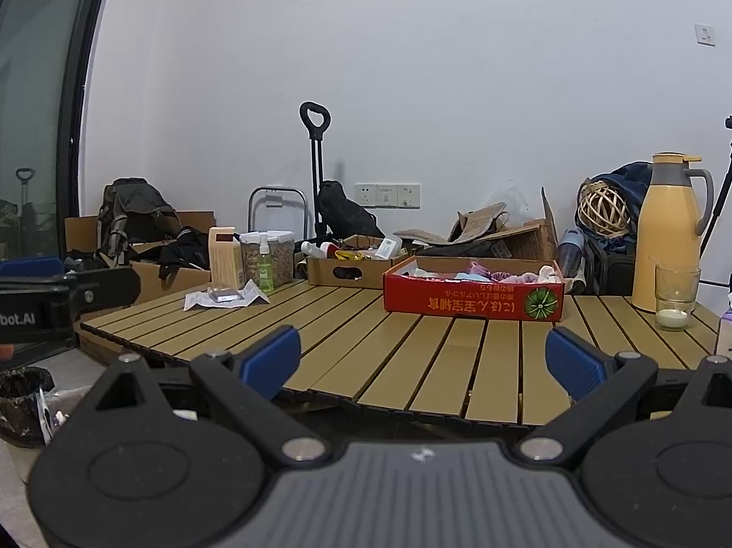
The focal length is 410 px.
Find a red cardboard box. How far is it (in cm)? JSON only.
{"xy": [418, 295], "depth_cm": 72.5}
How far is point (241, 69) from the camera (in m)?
1.607
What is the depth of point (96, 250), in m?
1.315
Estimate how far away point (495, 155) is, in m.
1.422
